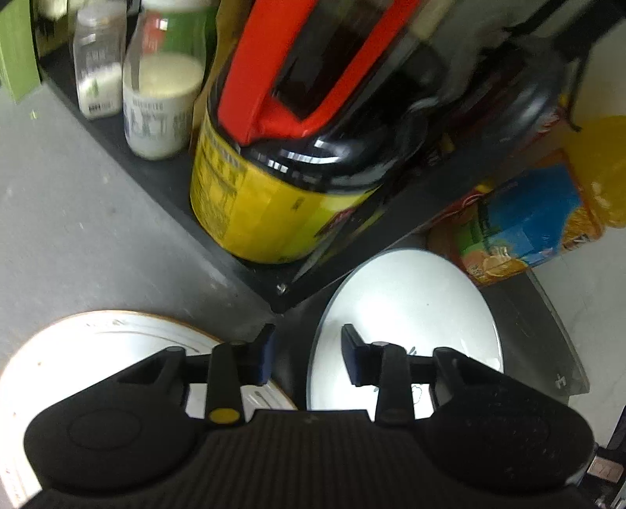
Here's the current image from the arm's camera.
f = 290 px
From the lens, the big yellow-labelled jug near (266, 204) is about 0.117m away.
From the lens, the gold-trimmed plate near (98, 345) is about 0.115m away.
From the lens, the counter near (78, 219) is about 0.150m away.
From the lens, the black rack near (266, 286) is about 0.168m away.
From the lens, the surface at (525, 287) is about 0.286m away.
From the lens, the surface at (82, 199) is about 0.154m away.
